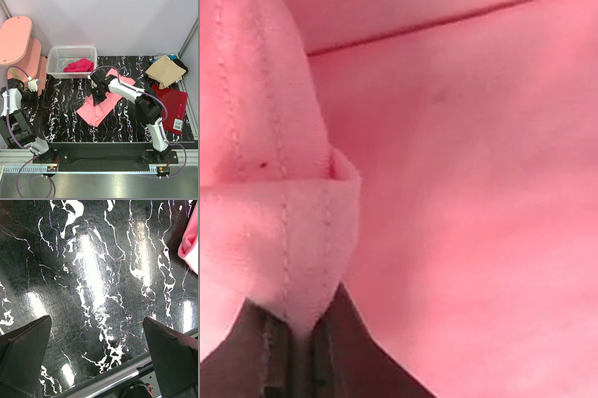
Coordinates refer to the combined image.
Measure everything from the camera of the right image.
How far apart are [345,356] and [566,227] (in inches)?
3.45

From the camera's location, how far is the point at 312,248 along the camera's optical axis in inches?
4.44

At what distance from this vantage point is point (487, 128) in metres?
0.168

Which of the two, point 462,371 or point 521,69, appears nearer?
point 521,69

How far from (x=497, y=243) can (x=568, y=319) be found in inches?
1.09

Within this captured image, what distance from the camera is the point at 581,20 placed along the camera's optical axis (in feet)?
0.505

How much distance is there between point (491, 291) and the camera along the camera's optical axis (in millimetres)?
187

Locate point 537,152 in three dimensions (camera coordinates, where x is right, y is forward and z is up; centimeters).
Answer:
(2.9, 16.8, 1.0)

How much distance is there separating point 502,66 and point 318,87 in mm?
41

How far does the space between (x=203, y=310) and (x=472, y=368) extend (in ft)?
0.237

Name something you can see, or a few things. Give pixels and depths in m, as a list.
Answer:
- pink shirt (266, 206): 0.110 m

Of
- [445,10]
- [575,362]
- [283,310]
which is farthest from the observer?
[575,362]

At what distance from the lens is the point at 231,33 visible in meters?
0.112

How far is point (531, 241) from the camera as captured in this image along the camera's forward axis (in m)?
0.178

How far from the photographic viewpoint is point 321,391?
8.9 centimetres

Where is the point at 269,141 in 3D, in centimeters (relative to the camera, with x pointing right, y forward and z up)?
(-2.0, 11.5, 0.9)

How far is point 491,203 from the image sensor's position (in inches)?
6.91

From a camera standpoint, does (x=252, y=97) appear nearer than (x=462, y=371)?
Yes
